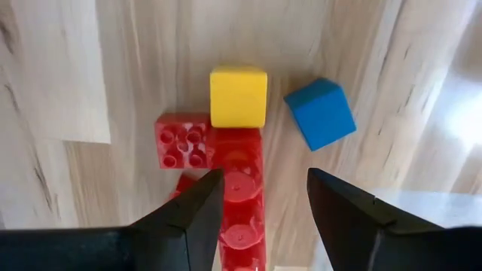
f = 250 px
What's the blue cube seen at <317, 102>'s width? about 30 mm
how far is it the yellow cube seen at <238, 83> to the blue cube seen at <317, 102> about 45 mm
